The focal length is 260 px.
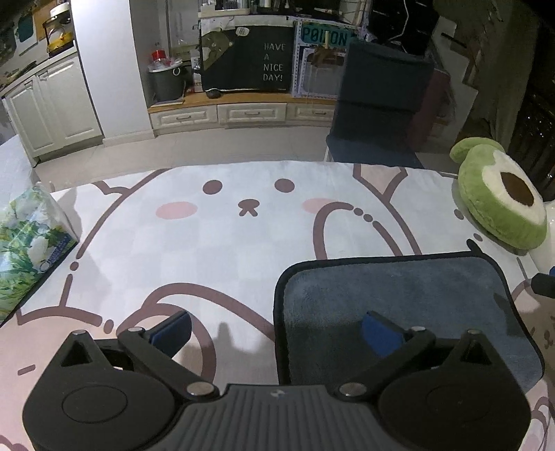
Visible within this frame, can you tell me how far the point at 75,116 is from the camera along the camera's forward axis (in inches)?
52.75

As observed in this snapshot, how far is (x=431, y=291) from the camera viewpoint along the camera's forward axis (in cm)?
23.1

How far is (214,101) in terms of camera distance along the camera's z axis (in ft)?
5.011

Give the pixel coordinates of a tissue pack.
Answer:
(24, 239)

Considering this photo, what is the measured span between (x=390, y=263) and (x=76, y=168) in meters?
2.179

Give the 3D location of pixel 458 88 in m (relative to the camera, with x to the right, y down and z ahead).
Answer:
(1.472, -1.337, 1.385)

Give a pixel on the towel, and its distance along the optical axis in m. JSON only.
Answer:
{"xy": [399, 302], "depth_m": 0.223}

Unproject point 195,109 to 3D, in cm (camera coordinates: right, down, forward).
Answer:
(-56.6, -100.5, 154.9)

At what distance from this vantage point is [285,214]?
0.932 ft

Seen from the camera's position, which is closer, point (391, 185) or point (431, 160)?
point (391, 185)

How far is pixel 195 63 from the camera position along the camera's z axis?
141.1 centimetres

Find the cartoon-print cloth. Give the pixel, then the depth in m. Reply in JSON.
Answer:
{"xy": [222, 236], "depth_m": 0.264}

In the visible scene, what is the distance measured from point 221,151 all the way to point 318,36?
1.011 m

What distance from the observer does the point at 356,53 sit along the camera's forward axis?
0.641 meters

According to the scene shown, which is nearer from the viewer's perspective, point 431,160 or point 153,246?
point 153,246

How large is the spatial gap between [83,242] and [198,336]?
192 mm

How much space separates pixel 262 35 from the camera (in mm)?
1215

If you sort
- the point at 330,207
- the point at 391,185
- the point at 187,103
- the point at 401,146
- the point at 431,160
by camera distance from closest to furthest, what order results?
the point at 330,207, the point at 391,185, the point at 401,146, the point at 187,103, the point at 431,160

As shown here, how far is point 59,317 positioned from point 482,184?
0.535 m

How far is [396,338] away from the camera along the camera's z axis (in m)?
0.103
